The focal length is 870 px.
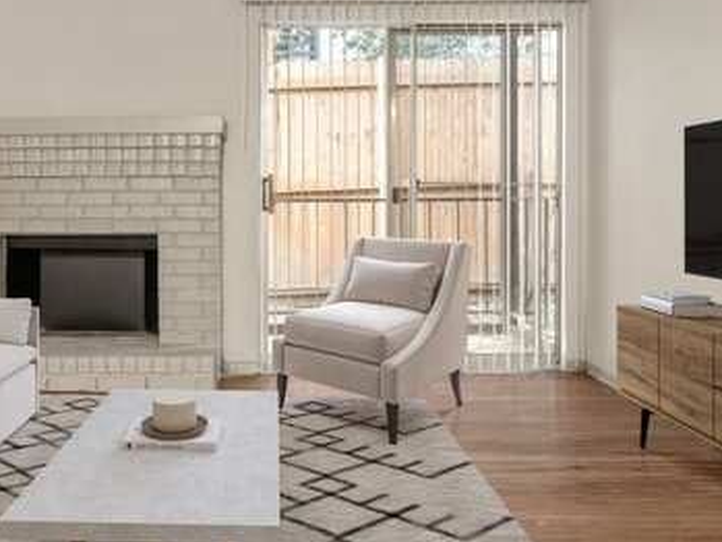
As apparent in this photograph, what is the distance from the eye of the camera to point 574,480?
3.51 meters

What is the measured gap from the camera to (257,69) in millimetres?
5427

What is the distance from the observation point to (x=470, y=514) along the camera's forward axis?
309 centimetres

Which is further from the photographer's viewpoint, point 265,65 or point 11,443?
point 265,65

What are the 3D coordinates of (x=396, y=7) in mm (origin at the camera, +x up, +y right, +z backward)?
(1677, 220, -5474)

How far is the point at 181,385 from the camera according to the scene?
5.06 m

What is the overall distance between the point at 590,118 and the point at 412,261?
5.68ft

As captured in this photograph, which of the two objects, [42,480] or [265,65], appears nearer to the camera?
[42,480]

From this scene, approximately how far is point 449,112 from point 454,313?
1652 mm

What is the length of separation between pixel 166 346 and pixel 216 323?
34 centimetres

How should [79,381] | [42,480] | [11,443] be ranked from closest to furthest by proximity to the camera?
[42,480] < [11,443] < [79,381]

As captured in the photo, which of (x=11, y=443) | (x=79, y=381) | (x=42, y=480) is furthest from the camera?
(x=79, y=381)

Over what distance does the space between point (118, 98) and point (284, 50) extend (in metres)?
1.10

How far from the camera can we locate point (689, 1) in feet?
14.1

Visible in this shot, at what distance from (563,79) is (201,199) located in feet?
7.96

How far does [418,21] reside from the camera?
547 cm

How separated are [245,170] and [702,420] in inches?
124

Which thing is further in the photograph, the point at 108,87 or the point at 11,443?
the point at 108,87

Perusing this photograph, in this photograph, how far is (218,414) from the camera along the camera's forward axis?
3.03 metres

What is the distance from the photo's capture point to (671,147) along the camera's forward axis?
4.49 metres

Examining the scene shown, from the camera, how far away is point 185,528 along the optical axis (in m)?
2.00

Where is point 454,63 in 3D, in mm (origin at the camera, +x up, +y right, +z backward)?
(1325, 587, -5529)

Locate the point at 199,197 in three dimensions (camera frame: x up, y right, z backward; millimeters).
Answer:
(461, -1015, -5364)
